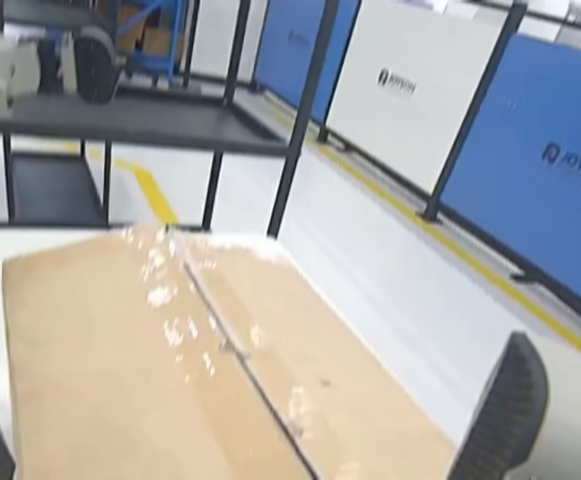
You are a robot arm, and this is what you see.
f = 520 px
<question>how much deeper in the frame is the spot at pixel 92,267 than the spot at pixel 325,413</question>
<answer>Approximately 6.8 centimeters.</answer>
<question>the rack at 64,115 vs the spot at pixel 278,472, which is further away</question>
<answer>The rack at 64,115.</answer>
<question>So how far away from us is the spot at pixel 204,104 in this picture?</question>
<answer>Approximately 105.6 centimeters.</answer>
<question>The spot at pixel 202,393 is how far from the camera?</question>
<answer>Approximately 25.0 centimeters.</answer>
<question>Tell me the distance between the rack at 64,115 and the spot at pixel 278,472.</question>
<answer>Approximately 73.2 centimeters.</answer>
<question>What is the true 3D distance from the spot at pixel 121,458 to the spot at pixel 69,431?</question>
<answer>Approximately 3.1 centimeters.</answer>
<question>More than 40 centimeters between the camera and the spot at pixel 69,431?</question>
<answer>Nope.</answer>
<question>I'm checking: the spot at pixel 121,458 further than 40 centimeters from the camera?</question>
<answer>Nope.</answer>
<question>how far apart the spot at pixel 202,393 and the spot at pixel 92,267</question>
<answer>Approximately 13.4 centimeters.</answer>
